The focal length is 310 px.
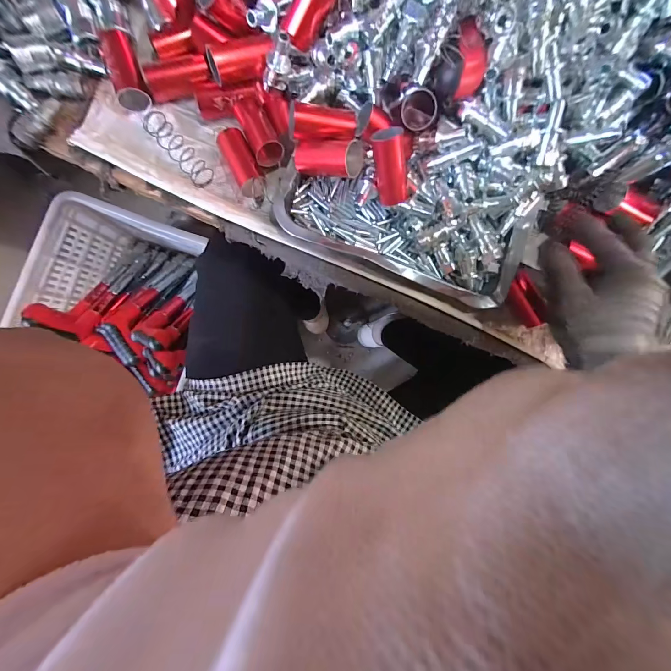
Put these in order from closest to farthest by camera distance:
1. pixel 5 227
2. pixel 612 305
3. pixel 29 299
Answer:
pixel 612 305, pixel 29 299, pixel 5 227

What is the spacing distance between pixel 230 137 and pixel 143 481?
0.409 metres

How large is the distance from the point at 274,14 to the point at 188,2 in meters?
0.089

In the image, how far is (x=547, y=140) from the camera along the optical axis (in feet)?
0.959

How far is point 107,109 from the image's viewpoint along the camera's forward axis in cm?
31.9

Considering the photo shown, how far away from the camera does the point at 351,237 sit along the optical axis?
0.326 metres

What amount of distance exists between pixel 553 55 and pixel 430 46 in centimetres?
10.9

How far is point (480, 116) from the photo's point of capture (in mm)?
282

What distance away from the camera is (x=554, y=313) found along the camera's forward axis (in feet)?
0.867

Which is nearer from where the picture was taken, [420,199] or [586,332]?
[586,332]

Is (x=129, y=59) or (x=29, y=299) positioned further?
(x=29, y=299)

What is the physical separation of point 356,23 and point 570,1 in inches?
6.83

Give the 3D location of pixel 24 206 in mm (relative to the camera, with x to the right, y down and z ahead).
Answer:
(-872, -360, 861)

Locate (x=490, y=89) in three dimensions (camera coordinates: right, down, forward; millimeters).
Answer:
(142, -225, 282)

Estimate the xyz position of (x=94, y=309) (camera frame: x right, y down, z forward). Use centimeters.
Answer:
(-53.7, -5.9, 68.5)

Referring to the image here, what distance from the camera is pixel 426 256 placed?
32.8 cm

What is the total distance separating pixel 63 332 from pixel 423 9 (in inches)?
29.98

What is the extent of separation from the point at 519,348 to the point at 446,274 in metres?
0.120

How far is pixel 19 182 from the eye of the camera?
0.821m

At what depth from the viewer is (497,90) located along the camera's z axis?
282mm

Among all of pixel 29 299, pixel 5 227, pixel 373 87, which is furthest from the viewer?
pixel 5 227

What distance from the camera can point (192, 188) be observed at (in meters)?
0.319

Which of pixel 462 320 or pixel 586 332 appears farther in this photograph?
pixel 462 320
